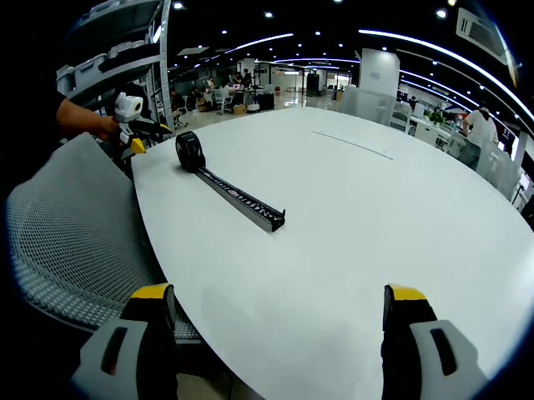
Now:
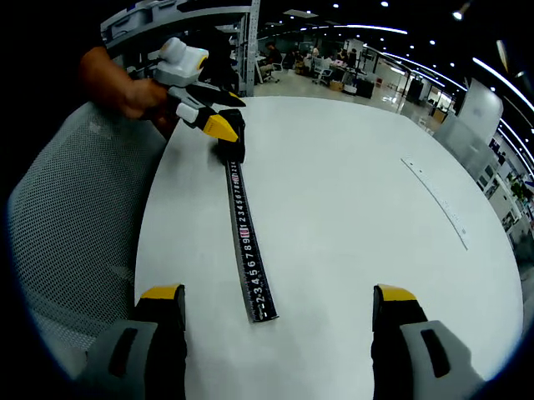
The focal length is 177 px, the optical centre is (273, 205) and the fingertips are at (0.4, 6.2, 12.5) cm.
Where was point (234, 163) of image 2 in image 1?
[200, 168]
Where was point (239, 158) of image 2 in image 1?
[201, 165]
